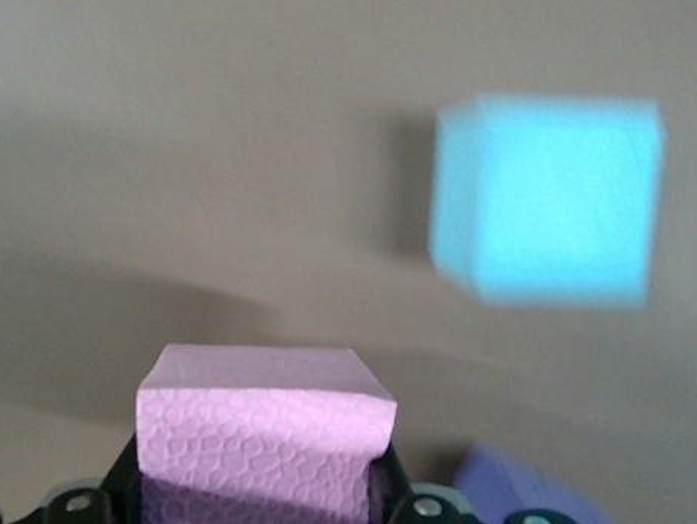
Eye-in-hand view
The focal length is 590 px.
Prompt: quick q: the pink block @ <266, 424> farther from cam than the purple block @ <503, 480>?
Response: no

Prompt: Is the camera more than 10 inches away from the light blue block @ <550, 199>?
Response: no

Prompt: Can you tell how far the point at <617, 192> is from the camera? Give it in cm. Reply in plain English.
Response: Measured from the camera, the point at <617, 192> is 20.3 centimetres away.

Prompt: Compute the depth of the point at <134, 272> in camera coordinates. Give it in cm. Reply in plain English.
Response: The z-distance from the camera to the point at <134, 272> is 24.4 centimetres.

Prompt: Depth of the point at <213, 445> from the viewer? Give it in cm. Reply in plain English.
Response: The distance between the lens and the point at <213, 445> is 12.3 centimetres.

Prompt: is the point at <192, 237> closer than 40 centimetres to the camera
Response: yes

